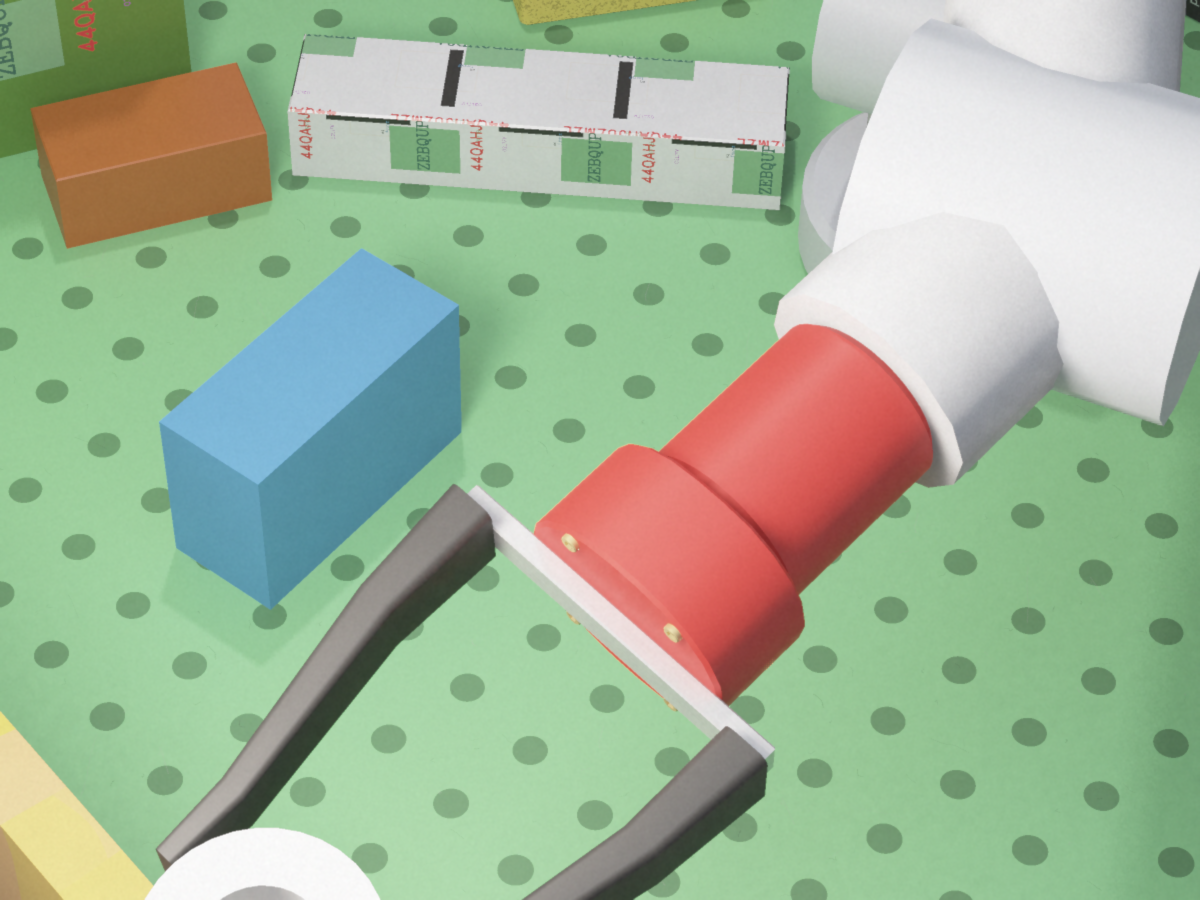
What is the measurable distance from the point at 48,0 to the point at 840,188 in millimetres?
319

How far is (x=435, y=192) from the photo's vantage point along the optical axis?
126.0 cm

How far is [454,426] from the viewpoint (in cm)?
116.8

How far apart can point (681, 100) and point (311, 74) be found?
149mm

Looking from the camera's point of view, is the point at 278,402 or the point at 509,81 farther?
the point at 509,81

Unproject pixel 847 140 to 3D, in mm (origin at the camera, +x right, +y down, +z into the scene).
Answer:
(98, -123, 1234)

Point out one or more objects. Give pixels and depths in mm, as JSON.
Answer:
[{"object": "box", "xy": [539, 121], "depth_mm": 1235}]

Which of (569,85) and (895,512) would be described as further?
(569,85)

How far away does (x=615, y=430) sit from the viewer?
3.864 feet

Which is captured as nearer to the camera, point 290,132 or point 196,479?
point 196,479

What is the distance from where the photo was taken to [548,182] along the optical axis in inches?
49.40

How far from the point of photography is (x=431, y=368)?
1.130m

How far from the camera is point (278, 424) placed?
1084mm

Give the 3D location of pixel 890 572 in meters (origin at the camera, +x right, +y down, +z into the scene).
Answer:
(0.106, 0.045, 1.135)

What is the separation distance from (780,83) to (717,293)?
94 mm

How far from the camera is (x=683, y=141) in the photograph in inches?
48.49

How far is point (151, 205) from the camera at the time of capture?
123.3 cm

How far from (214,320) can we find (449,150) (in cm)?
11.9
